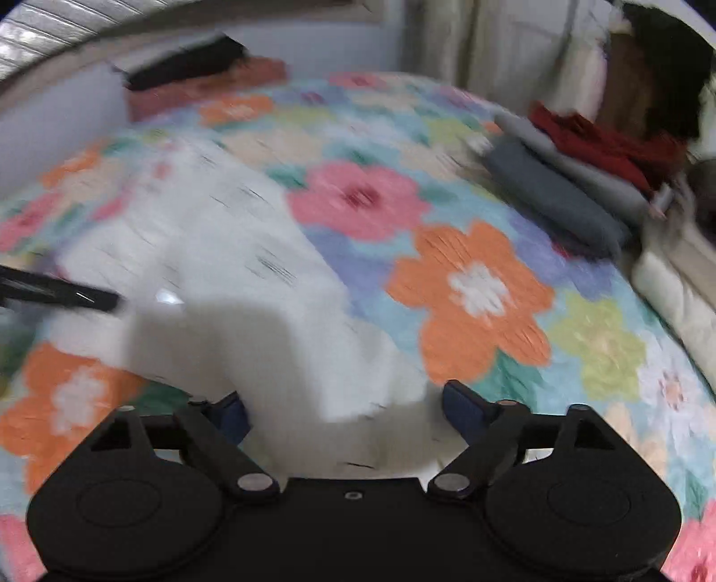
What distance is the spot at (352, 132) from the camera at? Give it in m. 0.482 m.
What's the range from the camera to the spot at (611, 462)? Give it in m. 0.053 m.
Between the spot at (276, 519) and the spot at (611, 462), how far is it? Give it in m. 0.071 m.
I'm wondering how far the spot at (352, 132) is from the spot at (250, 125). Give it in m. 0.177 m.
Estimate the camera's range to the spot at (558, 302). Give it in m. 0.281 m.
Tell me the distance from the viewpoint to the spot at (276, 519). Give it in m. 0.048 m.
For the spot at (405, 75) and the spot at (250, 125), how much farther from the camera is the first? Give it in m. 0.275 m.
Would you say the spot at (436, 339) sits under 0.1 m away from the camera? No.
